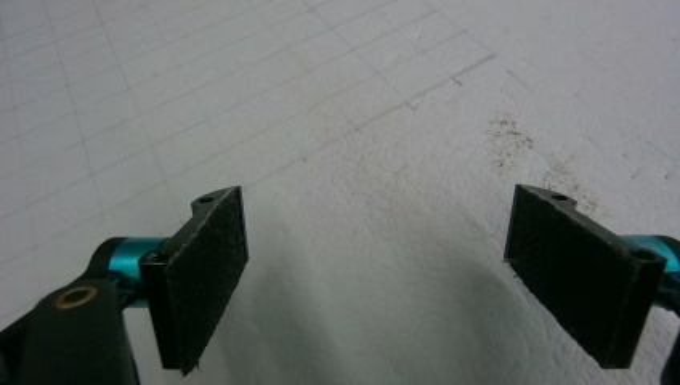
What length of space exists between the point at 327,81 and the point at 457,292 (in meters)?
0.10

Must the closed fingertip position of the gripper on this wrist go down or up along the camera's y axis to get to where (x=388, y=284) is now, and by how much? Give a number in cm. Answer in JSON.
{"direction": "down", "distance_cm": 2.1}

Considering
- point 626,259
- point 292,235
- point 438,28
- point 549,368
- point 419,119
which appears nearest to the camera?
point 626,259

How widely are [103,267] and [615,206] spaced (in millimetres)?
142

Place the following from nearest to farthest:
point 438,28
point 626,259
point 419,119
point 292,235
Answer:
point 626,259 → point 292,235 → point 419,119 → point 438,28

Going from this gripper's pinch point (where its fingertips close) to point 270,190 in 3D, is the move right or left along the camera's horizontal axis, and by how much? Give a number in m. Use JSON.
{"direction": "left", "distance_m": 0.033}

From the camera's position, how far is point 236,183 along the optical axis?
0.13m

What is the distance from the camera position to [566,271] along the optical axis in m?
0.07

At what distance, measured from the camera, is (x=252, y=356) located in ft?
0.32

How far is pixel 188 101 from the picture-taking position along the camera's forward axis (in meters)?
0.15

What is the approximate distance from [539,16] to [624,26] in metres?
0.04

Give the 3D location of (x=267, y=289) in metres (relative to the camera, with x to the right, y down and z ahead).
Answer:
(-0.022, 0.030, 0.106)

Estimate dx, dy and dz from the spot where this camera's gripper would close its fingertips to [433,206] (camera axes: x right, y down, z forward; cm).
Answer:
(2.3, -0.2, 0.3)

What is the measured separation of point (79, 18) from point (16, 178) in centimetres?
10.5

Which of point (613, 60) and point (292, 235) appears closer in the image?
point (292, 235)

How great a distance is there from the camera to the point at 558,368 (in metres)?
0.09

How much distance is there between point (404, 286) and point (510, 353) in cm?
3.2

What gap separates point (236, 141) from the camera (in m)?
0.14

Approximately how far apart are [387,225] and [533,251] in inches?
1.72

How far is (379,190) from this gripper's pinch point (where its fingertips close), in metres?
0.01

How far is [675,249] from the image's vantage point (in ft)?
0.22

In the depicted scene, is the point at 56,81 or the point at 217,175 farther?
the point at 56,81

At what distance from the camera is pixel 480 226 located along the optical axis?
0.364 feet

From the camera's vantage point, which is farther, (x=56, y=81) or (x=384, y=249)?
(x=56, y=81)

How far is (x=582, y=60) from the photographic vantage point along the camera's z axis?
14.5 centimetres

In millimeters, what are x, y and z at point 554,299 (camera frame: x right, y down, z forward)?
(48, 24, 77)

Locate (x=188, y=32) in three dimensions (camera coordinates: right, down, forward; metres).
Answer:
(-0.076, -0.080, 0.174)
